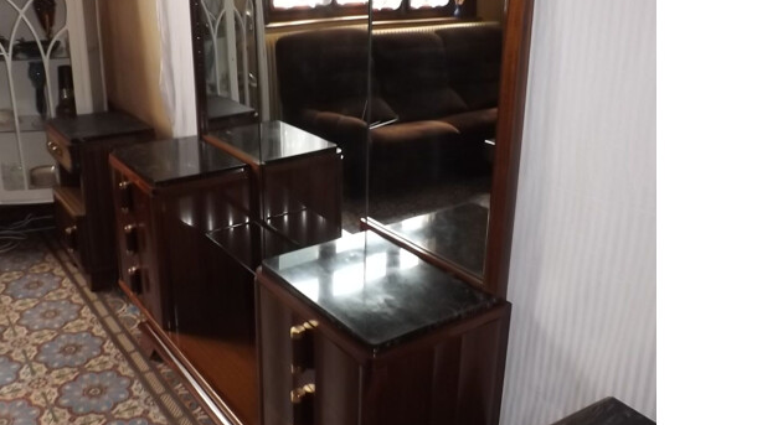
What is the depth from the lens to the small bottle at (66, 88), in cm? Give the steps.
Opposite edges: (61, 64), (66, 118)
True size parallel to the image plane ≈ 22.5 cm
Size in pixels = √((66 - 61)² + (118 - 64)²) = 54 px
Focal length ≈ 720 px
Distance = focal length · true size / size in pixels = 720 · 22.5 / 54 = 300.0 cm
